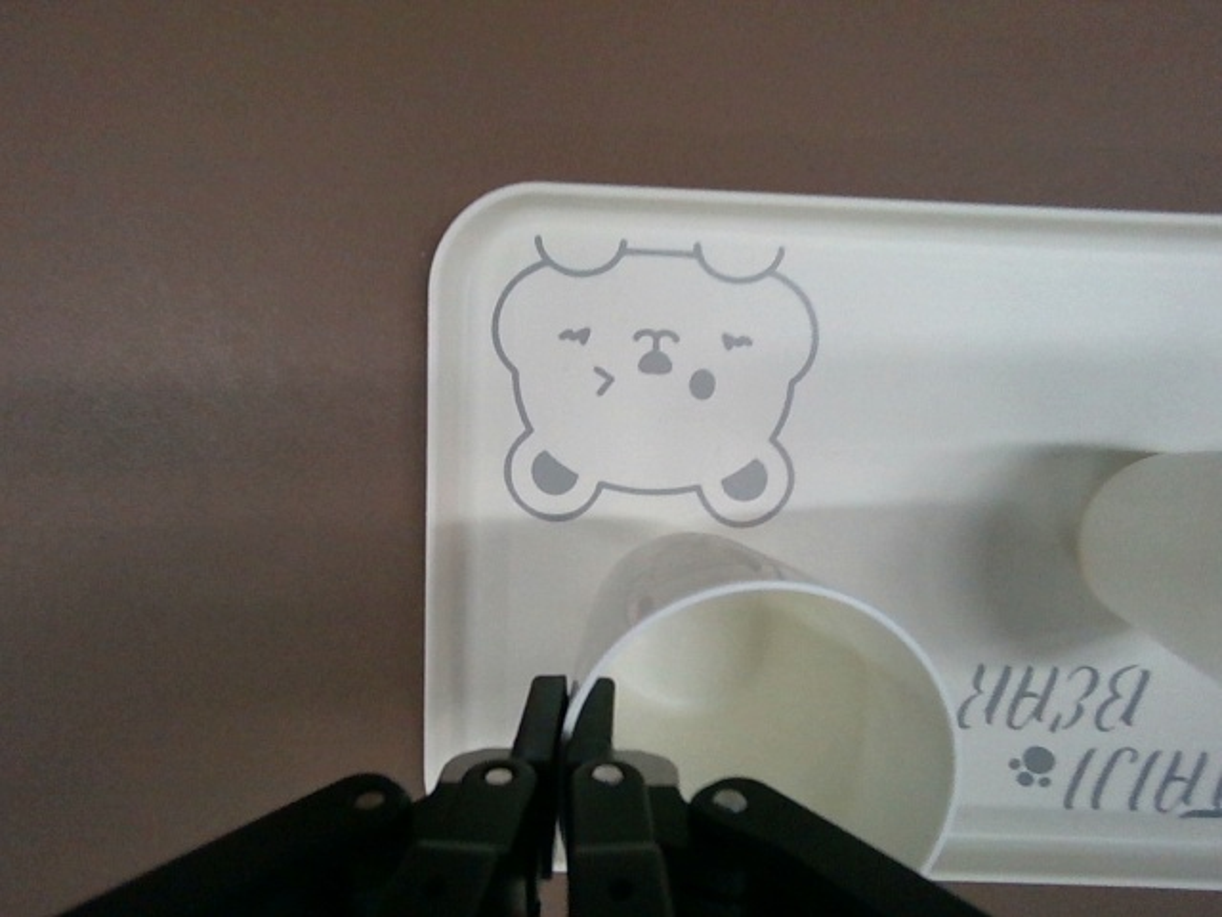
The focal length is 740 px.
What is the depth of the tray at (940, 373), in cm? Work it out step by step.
Physical size ≈ 21.3 cm
Edges: (429, 522), (1074, 541)
Apparent size = sqrt((1074 - 429)^2 + (541 - 522)^2) = 645 px
Distance = focal length * physical size / apparent size = 740 * 21.3 / 645 = 24.4 cm
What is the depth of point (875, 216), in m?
0.232
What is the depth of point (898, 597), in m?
0.247
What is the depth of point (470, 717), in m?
0.248
